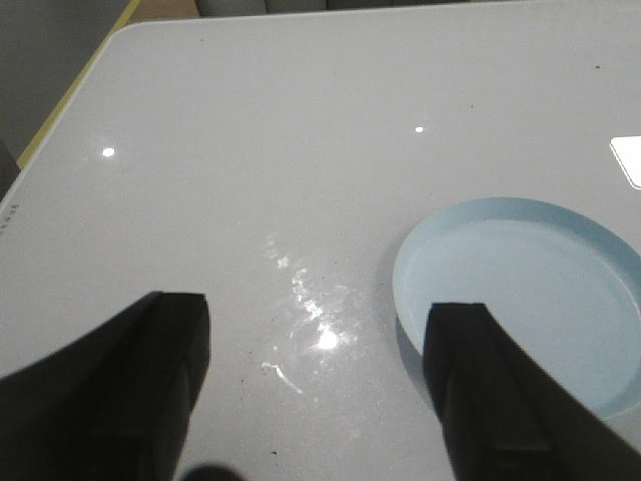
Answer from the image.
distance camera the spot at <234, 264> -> 0.411 metres
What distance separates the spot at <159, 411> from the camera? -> 0.079 metres
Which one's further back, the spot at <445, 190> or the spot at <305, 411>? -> the spot at <445, 190>
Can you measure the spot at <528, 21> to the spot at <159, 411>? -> 0.710 metres
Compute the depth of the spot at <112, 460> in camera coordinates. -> 0.073 metres
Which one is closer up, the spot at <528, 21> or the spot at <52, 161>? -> the spot at <52, 161>
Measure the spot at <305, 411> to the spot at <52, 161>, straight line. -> 0.391 metres
